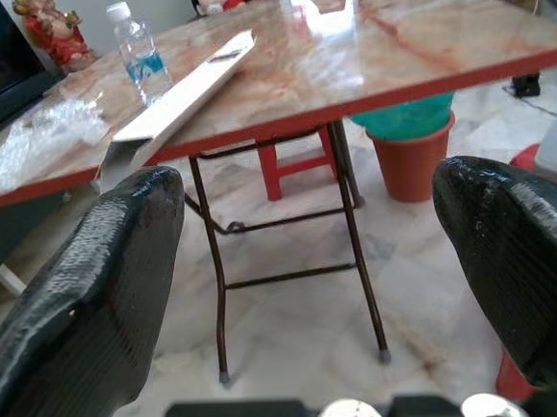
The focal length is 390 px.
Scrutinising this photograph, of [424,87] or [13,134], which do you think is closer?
[424,87]

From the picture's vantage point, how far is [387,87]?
400 mm

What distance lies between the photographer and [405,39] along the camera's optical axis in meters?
0.50

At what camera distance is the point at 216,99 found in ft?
1.70

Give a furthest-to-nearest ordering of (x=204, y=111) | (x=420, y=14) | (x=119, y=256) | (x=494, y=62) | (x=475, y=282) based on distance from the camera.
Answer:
(x=420, y=14) → (x=204, y=111) → (x=494, y=62) → (x=475, y=282) → (x=119, y=256)

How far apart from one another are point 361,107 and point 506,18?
0.749ft

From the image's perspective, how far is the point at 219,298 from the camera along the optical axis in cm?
103.4

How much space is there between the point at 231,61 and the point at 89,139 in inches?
8.17

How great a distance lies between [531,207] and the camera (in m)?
0.07

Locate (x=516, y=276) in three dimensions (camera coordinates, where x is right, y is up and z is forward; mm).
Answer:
(41, -12, 69)

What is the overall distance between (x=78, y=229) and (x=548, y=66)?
443 mm

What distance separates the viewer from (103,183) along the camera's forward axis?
0.41m

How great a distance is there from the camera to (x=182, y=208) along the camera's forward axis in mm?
100

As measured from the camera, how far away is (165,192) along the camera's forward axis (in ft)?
0.28

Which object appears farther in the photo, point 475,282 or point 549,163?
point 549,163

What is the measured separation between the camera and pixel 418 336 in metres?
0.95

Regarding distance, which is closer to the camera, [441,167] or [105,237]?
[105,237]

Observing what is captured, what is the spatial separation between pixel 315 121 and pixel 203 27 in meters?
0.75

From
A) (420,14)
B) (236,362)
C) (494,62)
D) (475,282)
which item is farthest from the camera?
(236,362)

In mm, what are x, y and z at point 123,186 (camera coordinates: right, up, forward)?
(-31, 4, 77)

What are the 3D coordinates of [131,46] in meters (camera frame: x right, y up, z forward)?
(-0.203, 0.223, 0.537)

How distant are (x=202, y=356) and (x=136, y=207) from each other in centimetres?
110.0
